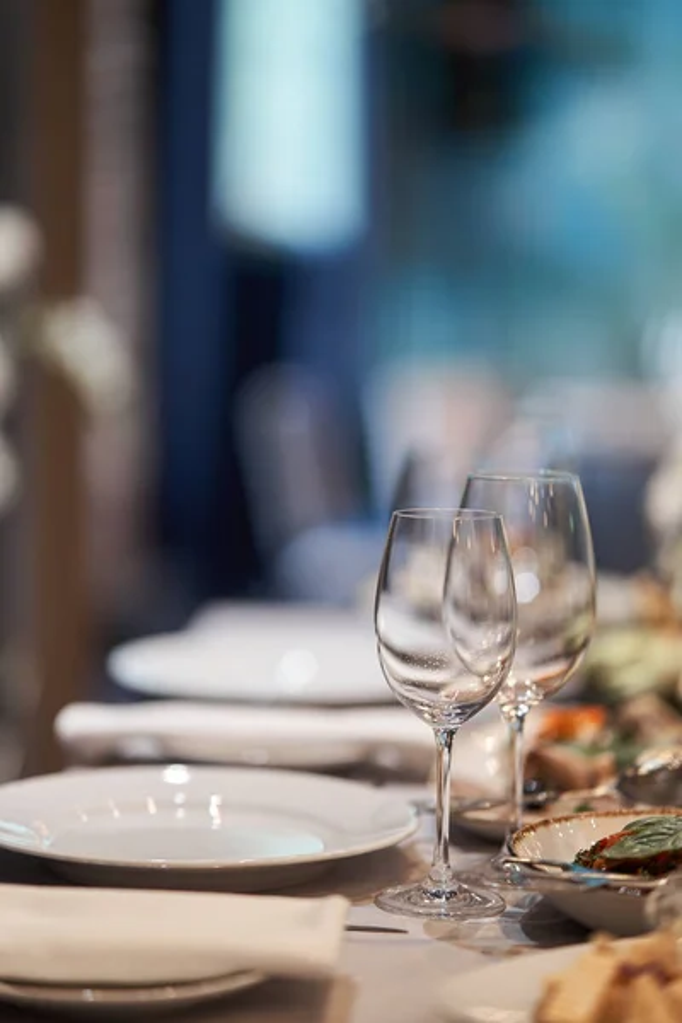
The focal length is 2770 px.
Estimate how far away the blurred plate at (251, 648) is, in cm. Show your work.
Endpoints: (108, 655), (379, 664)
Real size: about 23.2 cm
Apparent size = sqrt((379 - 108)^2 + (664 - 655)^2) = 271 px
Distance = focal length * real size / apparent size = 2770 * 23.2 / 271 = 237.1 cm
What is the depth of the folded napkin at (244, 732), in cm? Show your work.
Endpoints: (54, 727), (432, 741)
Real size: about 26.5 cm
Apparent size = sqrt((432 - 54)^2 + (741 - 727)^2) = 378 px
Distance = focal length * real size / apparent size = 2770 * 26.5 / 378 = 194.2 cm
